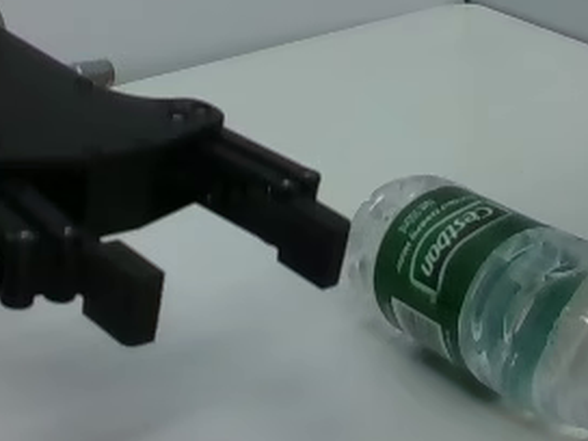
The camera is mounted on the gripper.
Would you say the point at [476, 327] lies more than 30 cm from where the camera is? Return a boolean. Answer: True
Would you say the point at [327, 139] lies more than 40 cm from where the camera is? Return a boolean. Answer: True
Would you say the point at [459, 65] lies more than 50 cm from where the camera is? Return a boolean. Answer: True
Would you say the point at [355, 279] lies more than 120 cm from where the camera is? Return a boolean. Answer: False
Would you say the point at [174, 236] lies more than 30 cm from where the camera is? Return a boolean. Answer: True
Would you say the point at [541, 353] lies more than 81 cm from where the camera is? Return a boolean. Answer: False
